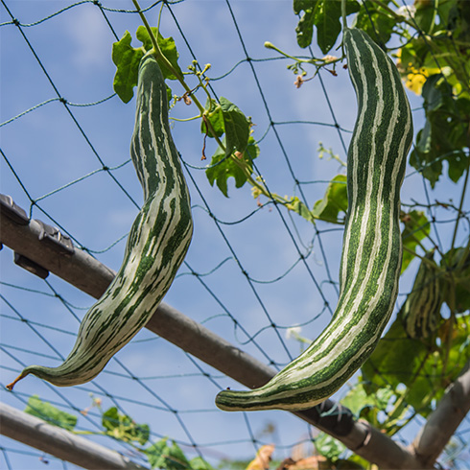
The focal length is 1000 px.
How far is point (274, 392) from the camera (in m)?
0.834
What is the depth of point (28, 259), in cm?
107.0
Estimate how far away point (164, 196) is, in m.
0.927
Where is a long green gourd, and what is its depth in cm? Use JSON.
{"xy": [359, 241], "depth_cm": 93.6}
